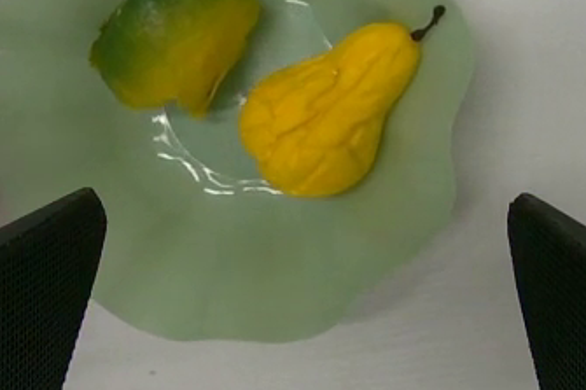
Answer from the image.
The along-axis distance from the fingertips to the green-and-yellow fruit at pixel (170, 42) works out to 13.7cm.
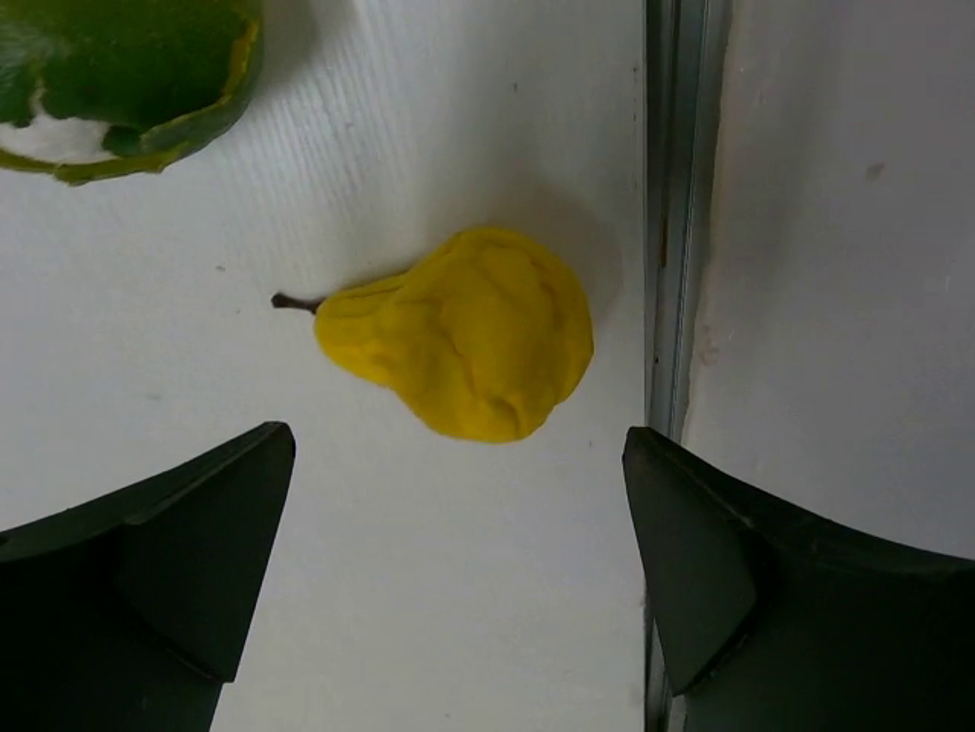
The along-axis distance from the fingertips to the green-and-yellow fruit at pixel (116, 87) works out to 4.3cm.
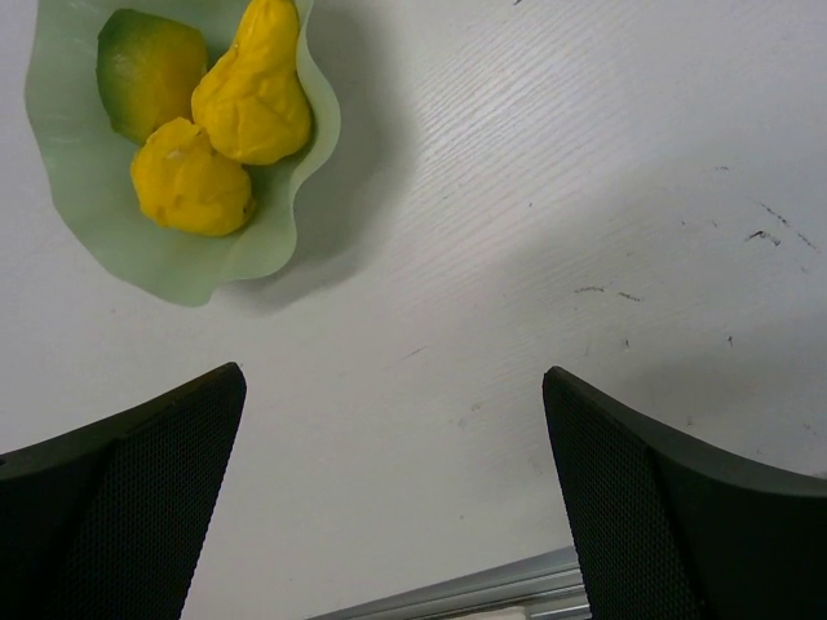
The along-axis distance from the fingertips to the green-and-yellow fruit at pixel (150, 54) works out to 22.4cm.
